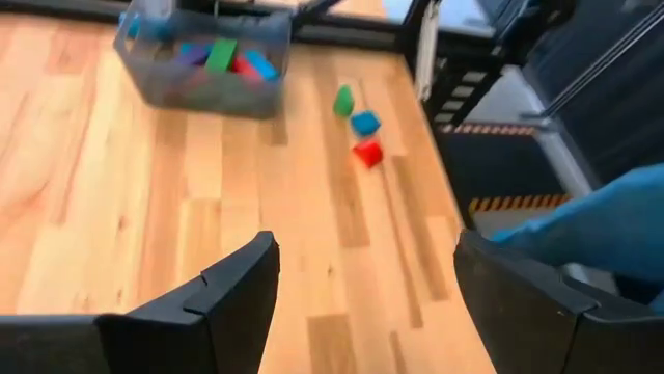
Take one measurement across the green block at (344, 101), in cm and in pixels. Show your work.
Real size ≈ 4.4 cm
Edges: (341, 116), (348, 86)
Size in pixels = √((348 - 341)² + (116 - 86)²) = 31 px
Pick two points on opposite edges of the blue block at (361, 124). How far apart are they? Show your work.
Real size ≈ 4.0 cm
Edges: (353, 129), (377, 117)
Size in pixels = √((377 - 353)² + (129 - 117)²) = 27 px
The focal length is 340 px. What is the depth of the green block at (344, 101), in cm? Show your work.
Distance = focal length · real size / size in pixels = 340 · 4.4 / 31 = 48.3 cm
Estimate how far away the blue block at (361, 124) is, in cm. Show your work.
Distance = focal length · real size / size in pixels = 340 · 4.0 / 27 = 50.4 cm
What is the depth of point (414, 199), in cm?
46.5
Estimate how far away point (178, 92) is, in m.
0.42
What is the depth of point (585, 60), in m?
1.77
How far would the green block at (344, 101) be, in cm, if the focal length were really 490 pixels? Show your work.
Distance = focal length · real size / size in pixels = 490 · 4.4 / 31 = 69.5 cm
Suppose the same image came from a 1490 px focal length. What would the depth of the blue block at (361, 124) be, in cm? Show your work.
Distance = focal length · real size / size in pixels = 1490 · 4.0 / 27 = 220.7 cm
